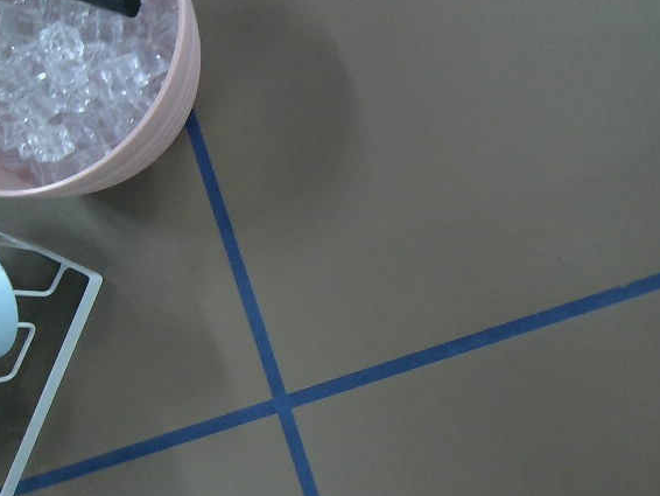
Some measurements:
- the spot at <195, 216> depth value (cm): 39.0
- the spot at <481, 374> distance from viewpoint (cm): 34.7
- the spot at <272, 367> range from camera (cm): 36.9
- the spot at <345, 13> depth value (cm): 39.2
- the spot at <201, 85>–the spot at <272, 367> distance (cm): 21.0
